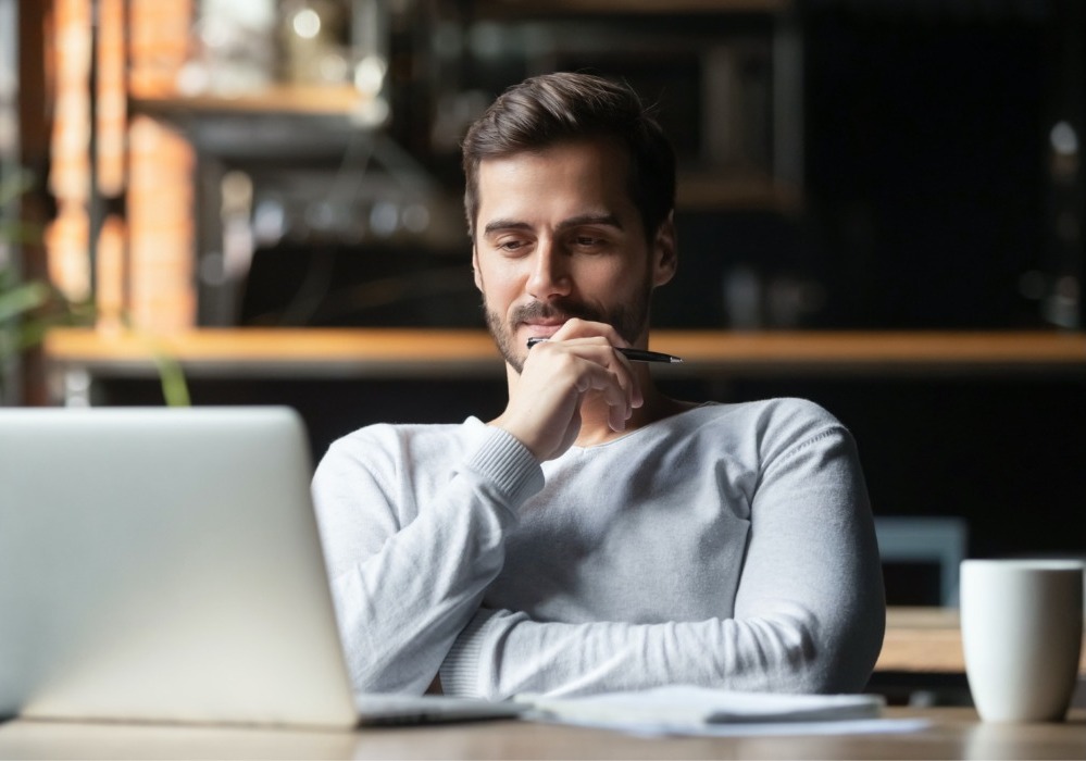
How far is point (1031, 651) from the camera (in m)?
2.339
